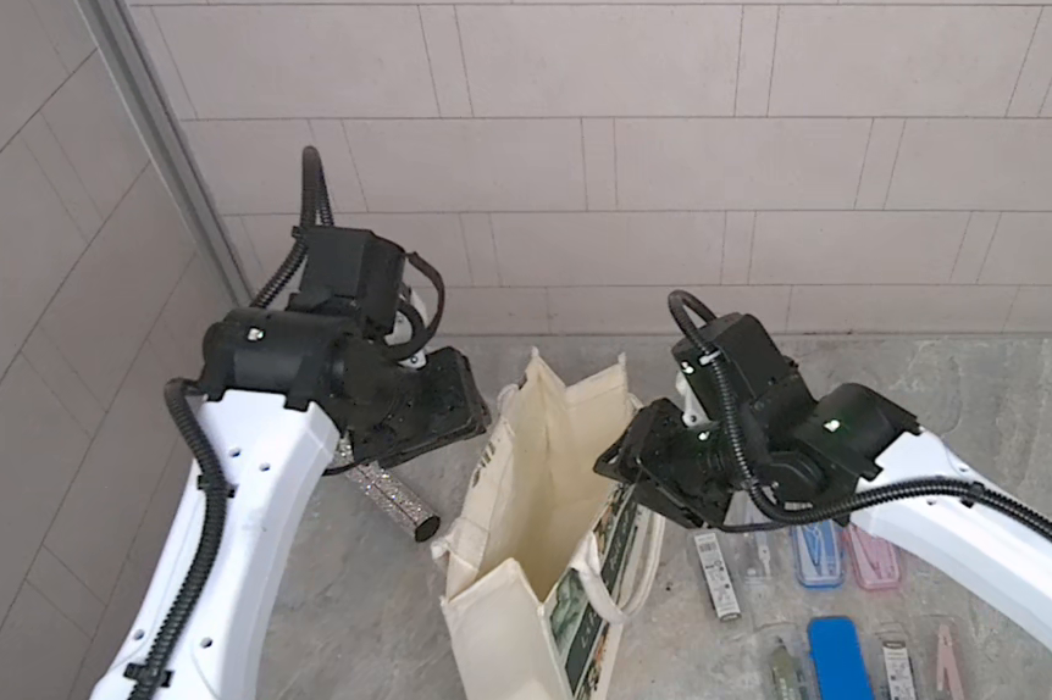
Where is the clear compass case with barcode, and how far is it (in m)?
(903, 664), 0.903 m
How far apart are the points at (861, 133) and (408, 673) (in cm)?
76.5
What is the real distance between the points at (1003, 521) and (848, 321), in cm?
75.1
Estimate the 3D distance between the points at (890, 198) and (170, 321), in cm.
85.2
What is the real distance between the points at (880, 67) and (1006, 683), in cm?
65.2
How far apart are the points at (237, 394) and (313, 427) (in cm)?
4.8
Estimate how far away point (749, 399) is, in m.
0.60
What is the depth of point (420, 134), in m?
1.01
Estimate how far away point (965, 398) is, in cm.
114.7
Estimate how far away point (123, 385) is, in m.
0.41
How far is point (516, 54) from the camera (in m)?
0.95
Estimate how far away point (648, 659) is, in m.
0.92
